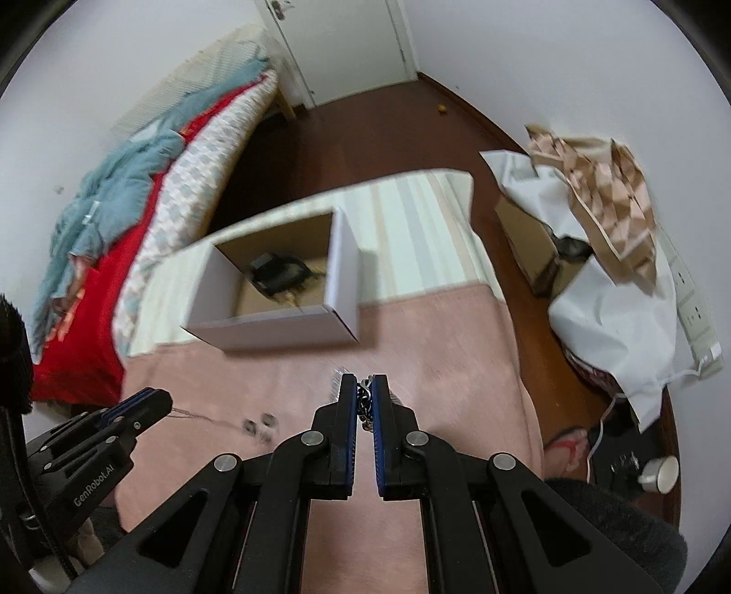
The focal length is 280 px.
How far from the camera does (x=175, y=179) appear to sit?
62.6 cm

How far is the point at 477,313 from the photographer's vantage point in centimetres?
25.7

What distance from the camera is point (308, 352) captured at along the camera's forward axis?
0.941 feet

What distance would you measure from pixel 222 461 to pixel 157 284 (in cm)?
53.3

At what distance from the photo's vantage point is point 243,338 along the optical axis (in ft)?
0.905

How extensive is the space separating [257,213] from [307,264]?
106.3cm

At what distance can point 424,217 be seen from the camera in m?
0.332

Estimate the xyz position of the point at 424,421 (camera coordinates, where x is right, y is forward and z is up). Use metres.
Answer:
(0.052, 0.225, -0.095)

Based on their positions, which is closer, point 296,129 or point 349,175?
point 349,175

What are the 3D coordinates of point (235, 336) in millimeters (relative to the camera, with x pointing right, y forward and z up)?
(-133, 273, -27)

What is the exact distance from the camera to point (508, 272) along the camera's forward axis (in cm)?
74.6

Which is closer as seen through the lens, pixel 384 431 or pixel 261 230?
pixel 384 431

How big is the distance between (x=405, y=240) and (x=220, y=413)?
295 millimetres

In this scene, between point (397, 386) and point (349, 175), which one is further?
point (349, 175)

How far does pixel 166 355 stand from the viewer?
1.122 ft

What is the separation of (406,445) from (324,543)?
212mm

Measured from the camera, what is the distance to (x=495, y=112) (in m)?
0.944

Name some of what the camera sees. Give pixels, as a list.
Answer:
- heavy chain bracelet (364, 406)
